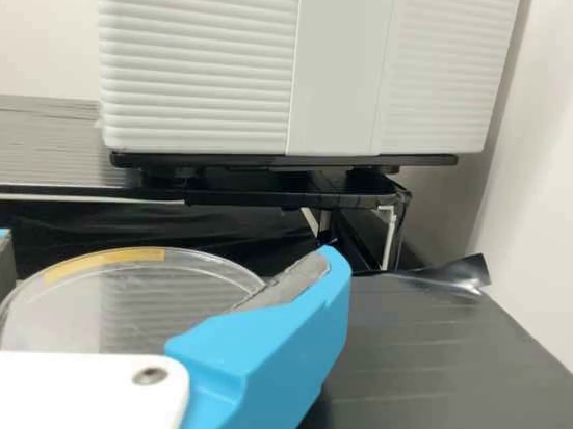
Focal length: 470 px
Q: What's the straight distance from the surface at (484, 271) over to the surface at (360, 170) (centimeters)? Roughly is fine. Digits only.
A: 25
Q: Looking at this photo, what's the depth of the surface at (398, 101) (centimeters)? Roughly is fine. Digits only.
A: 36
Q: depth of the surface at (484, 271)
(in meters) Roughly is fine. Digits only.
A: 0.23
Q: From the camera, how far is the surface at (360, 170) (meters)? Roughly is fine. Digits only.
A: 0.47
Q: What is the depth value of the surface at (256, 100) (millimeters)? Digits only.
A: 327
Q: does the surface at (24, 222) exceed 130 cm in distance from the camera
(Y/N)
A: N
